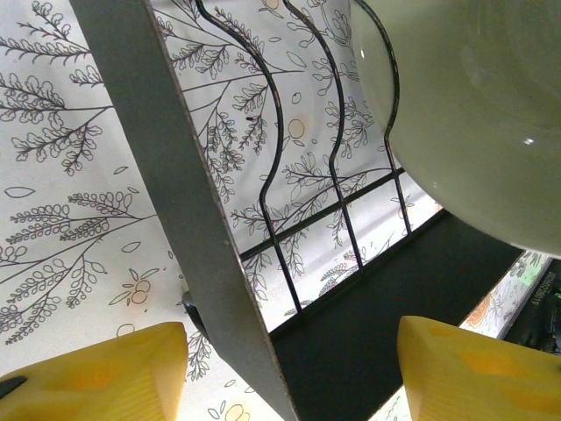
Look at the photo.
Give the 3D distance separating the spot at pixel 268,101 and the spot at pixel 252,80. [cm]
about 1.1 centimeters

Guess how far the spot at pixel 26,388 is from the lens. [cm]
about 6.2 centimeters

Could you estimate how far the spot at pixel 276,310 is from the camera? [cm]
about 15.9 centimeters

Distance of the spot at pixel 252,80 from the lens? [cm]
about 14.4 centimeters

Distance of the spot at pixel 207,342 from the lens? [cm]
about 14.1 centimeters

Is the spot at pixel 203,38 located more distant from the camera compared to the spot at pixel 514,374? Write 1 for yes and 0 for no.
1

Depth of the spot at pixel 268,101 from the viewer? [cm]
about 14.9 centimeters

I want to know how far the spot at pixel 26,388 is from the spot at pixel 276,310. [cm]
about 10.7 centimeters

